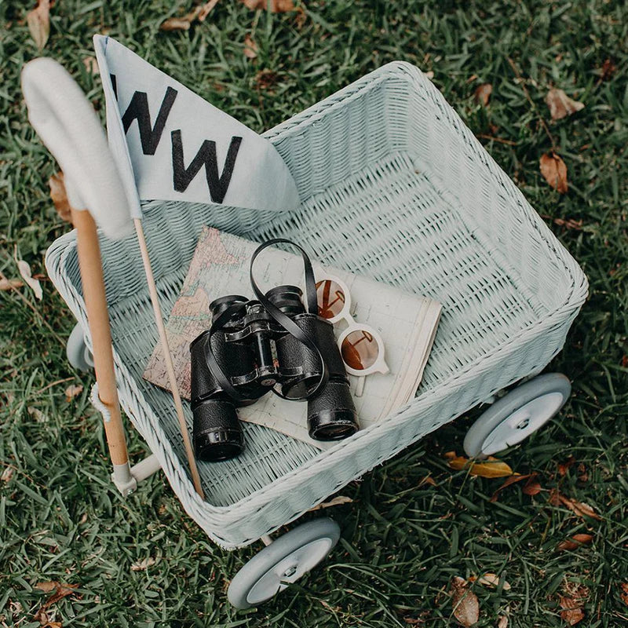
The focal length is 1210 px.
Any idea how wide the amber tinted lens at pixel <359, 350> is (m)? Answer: Roughly 0.045 m.
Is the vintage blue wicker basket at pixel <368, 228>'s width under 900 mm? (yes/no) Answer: Yes.
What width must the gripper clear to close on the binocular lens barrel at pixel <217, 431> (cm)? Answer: Roughly 6.3 cm.
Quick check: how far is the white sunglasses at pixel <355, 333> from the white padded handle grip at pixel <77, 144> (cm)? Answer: Roughly 49.7 cm.
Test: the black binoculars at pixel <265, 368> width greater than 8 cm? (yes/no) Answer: Yes.
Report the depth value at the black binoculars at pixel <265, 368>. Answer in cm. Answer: Roughly 122.3 cm.
